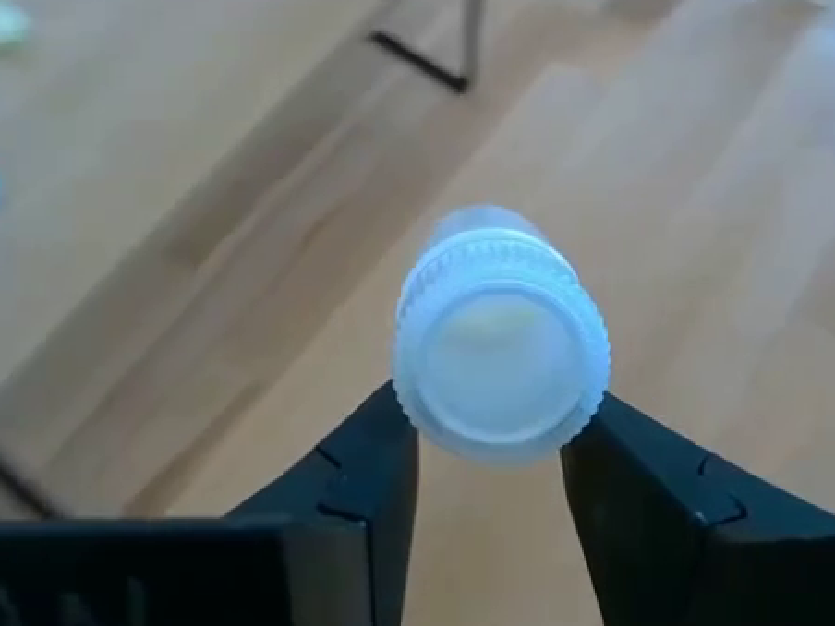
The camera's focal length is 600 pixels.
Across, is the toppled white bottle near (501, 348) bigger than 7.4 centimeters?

No

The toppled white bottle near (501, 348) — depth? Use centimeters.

7.9 centimeters

